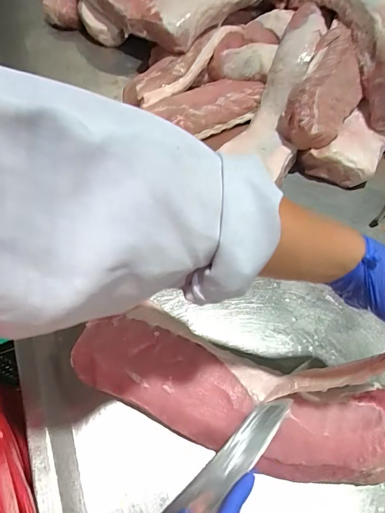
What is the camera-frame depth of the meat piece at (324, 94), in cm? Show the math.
Edge pixels: (350, 31), (291, 144)
Actual size parallel to the image plane ≈ 23.6 cm
Apparent size = √((350 - 291)² + (144 - 31)²) = 127 px
Focal length ≈ 360 px
Distance from the camera = focal length × actual size / apparent size = 360 × 23.6 / 127 = 66.9 cm
